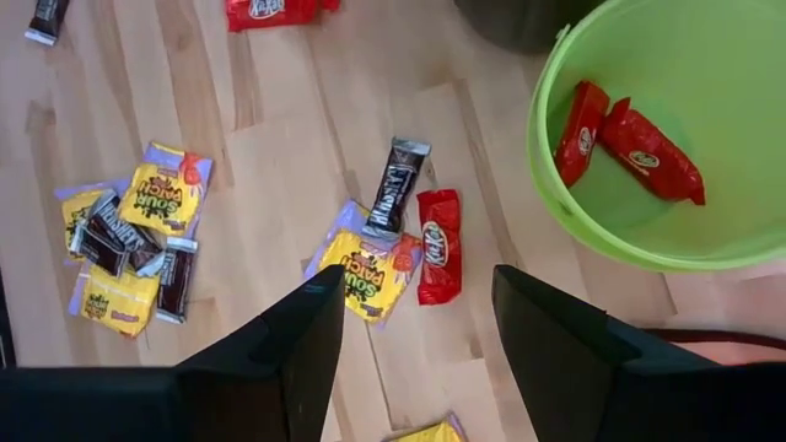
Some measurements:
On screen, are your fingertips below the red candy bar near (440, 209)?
Yes.

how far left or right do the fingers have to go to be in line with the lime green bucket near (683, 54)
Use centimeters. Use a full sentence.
Relative to the jaws, the side-to-side position of the lime green bucket near (683, 54) is 17 centimeters to the right.

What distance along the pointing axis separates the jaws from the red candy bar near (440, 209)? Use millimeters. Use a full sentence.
Ignoring sideways offset, the red candy bar near (440, 209) is ahead of the fingertips along the approach axis by 198 millimeters.

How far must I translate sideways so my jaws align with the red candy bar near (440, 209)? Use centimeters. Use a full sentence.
Lining my fingers up with the red candy bar near (440, 209) takes a sideways move of 3 centimeters to the right.

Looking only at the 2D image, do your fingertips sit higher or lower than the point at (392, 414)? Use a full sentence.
The fingertips are higher in the 2D image.

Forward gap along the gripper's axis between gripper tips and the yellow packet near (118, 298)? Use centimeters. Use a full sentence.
The axial distance from the jaws to the yellow packet near (118, 298) is 22 centimeters.

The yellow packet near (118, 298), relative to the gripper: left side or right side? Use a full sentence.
In the photo, the yellow packet near (118, 298) is found to the left of the gripper.

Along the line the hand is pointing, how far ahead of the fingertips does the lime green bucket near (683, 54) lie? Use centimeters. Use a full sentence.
In the gripper's forward direction, the gap from the tips to the lime green bucket near (683, 54) measures 17 centimeters.

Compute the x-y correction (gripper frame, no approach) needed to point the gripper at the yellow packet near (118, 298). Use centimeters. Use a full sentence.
The alignment correction needed for the yellow packet near (118, 298) in the end effector's frame is 26 centimeters to the left and 14 centimeters down.

